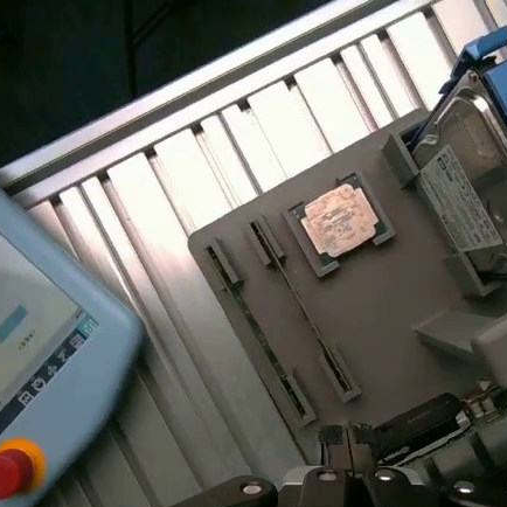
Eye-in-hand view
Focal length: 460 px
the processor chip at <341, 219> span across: 4.9 centimeters
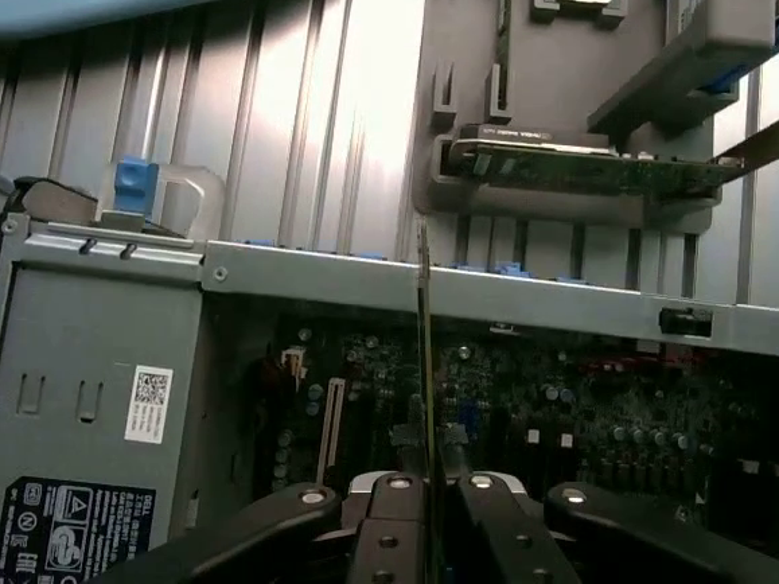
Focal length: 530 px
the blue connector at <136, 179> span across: 1.4 centimeters
